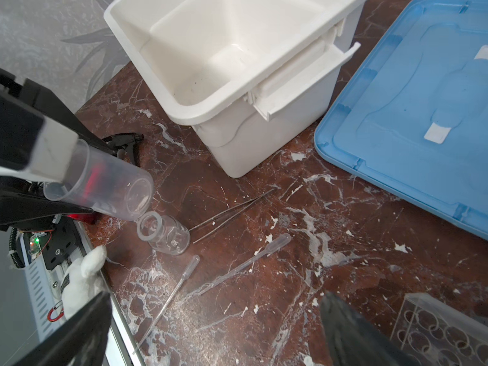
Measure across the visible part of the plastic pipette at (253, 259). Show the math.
Real span: about 13.9 cm
Endpoints: (201, 294), (290, 235)
Apparent span = sqrt((290 - 201)^2 + (294 - 235)^2) = 107 px
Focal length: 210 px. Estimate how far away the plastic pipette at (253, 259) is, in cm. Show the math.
Depth = focal length * real span / apparent span = 210 * 13.9 / 107 = 27.3 cm
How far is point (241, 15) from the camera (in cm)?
39.7
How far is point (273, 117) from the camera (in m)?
0.190
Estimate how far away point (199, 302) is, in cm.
27.8
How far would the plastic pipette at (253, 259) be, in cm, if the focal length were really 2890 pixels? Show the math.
Depth = focal length * real span / apparent span = 2890 * 13.9 / 107 = 375.4 cm
